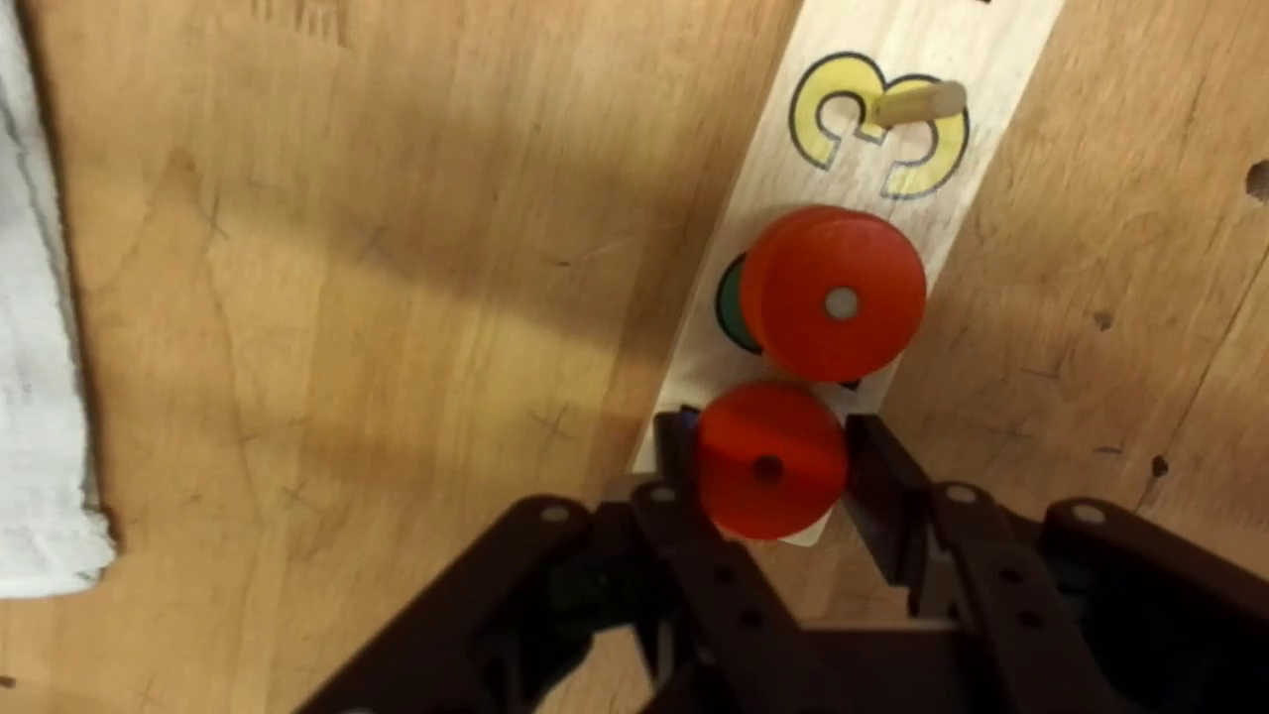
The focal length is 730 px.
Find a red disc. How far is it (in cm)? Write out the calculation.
Position in the image: (798, 465)
Opposite edges: (771, 380), (771, 539)
Size in pixels = 539 - 380 = 159 px
True size ≈ 3.6 cm
Distance from the camera = focal length * true size / size in pixels = 730 * 3.6 / 159 = 16.5 cm
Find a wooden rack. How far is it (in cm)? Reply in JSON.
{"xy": [774, 187], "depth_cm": 16.9}
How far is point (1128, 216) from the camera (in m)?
0.18
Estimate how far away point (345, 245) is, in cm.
18.0
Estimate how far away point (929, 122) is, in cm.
16.4
